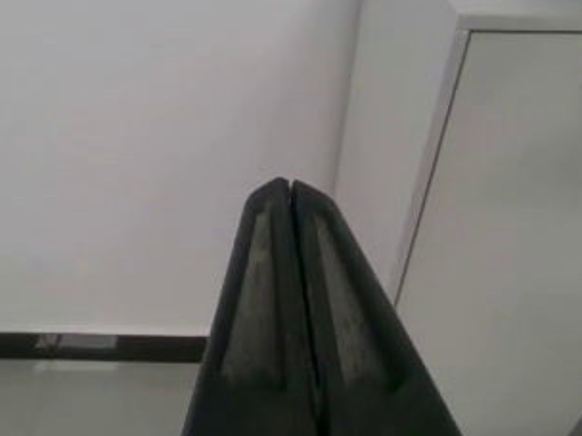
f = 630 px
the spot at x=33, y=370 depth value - 114.6 cm
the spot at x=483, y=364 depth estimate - 68.6 cm
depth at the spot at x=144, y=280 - 104.2 cm
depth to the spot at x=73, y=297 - 106.0 cm
